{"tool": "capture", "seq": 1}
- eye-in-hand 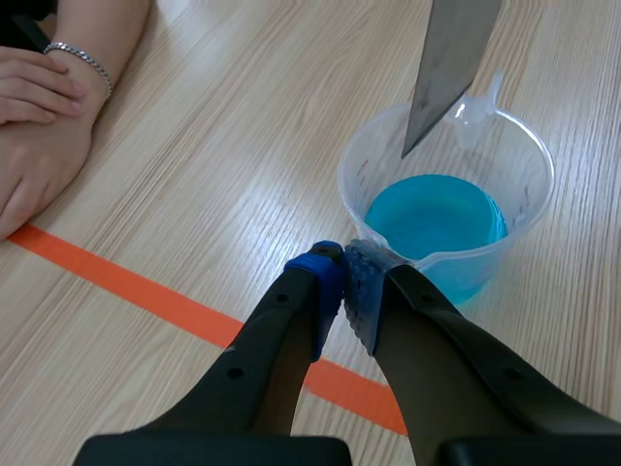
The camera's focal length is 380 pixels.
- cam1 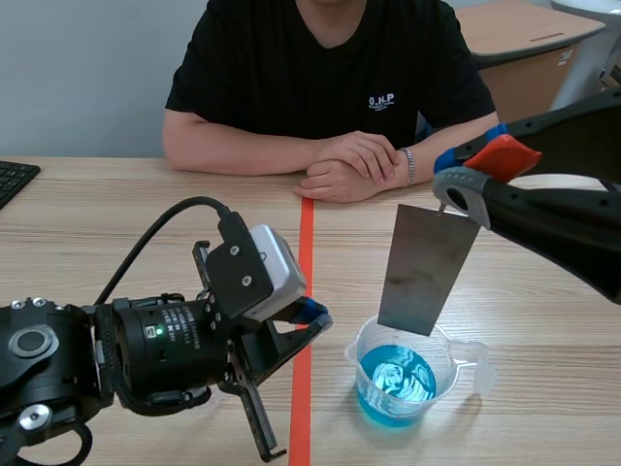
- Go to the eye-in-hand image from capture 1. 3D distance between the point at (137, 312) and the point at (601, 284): 29.3 centimeters
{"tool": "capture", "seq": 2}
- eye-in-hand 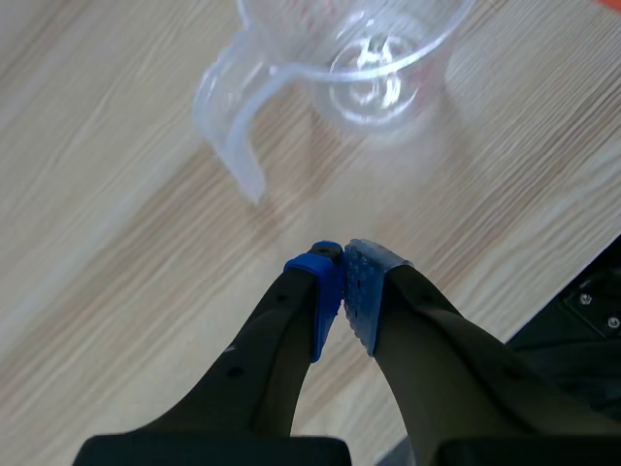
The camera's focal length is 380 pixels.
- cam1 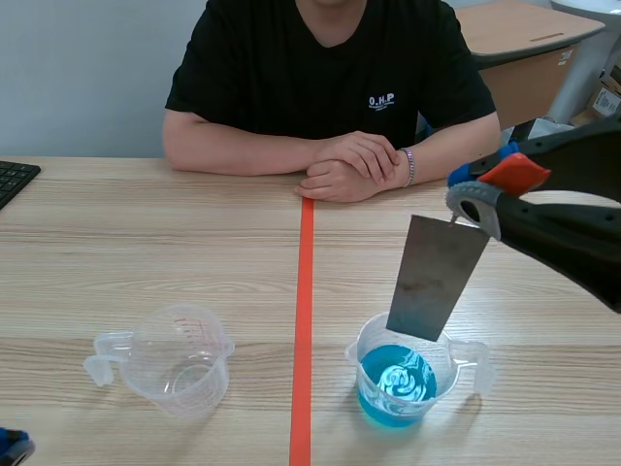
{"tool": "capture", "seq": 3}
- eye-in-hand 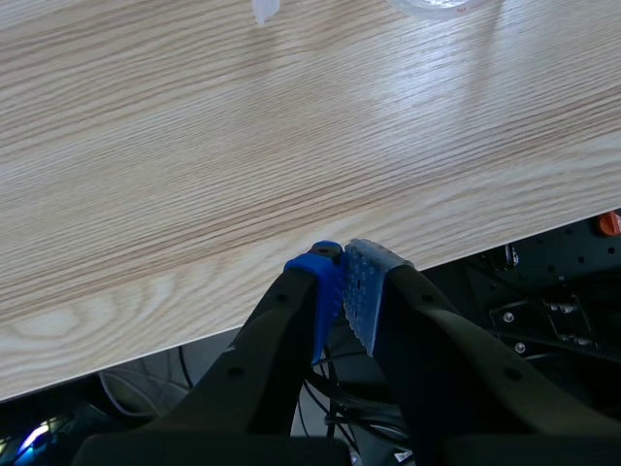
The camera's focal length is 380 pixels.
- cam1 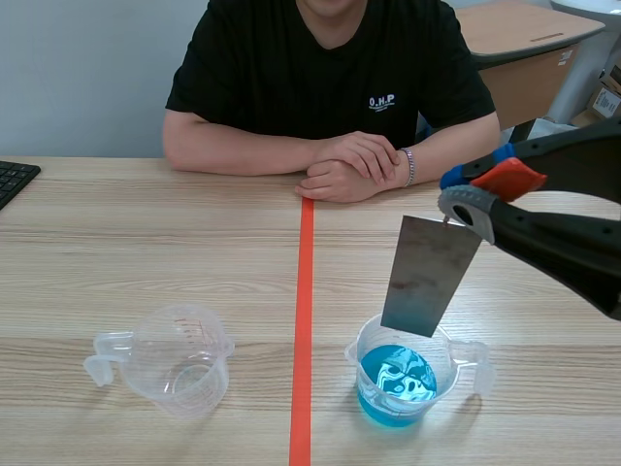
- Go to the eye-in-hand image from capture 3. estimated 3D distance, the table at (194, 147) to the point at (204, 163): 1.1 centimeters
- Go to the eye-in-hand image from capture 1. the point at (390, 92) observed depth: 32.7 centimeters
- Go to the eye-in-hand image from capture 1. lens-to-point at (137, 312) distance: 26.7 centimeters
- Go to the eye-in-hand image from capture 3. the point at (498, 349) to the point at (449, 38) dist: 17.6 centimeters
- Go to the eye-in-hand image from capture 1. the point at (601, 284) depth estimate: 21.5 centimeters
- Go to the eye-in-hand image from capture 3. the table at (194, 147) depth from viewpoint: 19.5 centimeters
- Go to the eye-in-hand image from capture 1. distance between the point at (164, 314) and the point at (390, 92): 25.4 centimeters
